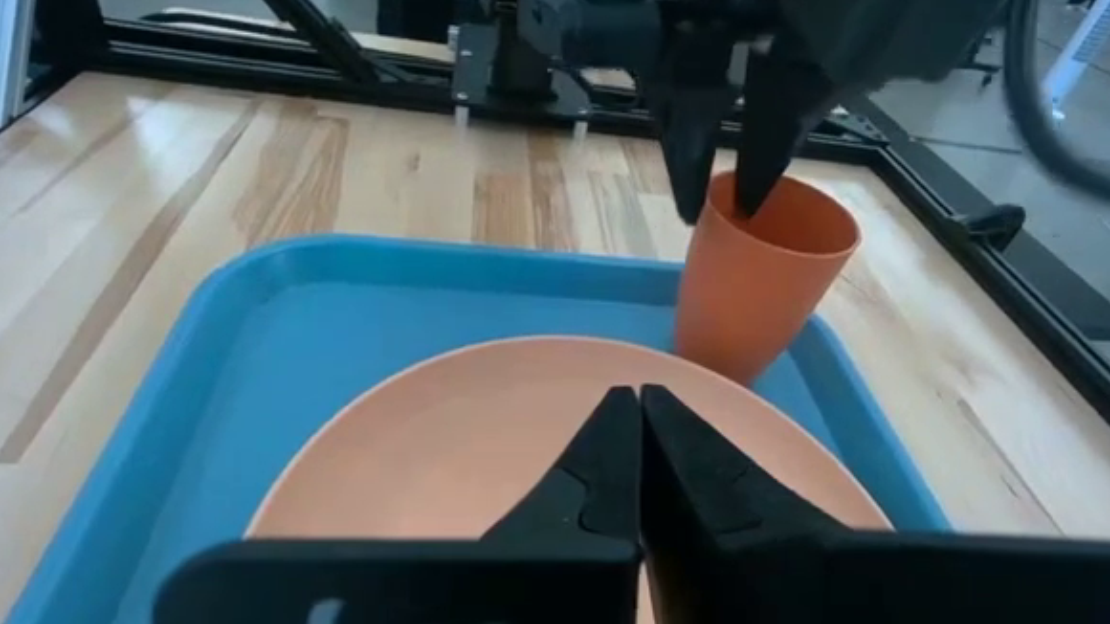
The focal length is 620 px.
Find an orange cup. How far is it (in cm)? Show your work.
Position in the image: (764, 259)
Edge pixels: (689, 245), (817, 303)
Apparent span = sqrt((817 - 689)**2 + (303 - 245)**2) = 141 px
Physical span ~ 6.8 cm
Depth = focal length * physical span / apparent span = 620 * 6.8 / 141 = 29.9 cm
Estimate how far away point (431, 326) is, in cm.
34.5
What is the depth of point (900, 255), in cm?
50.6
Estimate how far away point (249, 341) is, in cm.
31.3
